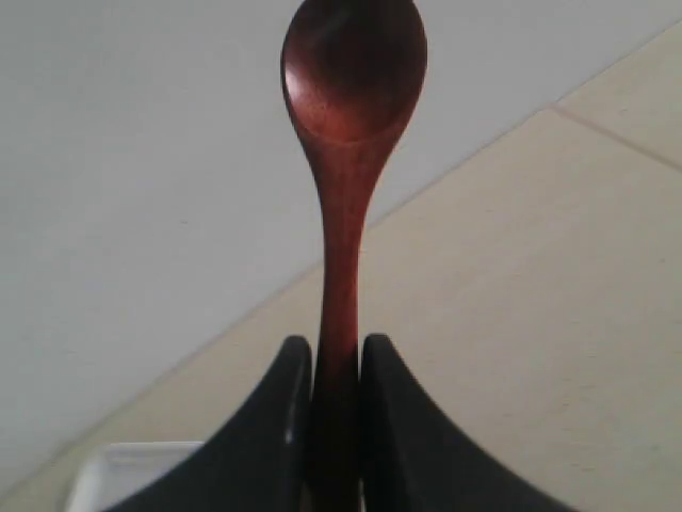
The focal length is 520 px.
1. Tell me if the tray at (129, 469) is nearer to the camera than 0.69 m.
yes
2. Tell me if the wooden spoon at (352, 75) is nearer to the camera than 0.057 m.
no
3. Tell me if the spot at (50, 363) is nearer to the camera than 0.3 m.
no
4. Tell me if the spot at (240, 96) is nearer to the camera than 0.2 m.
no
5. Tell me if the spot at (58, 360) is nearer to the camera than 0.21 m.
no
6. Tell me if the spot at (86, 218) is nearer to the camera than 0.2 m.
no
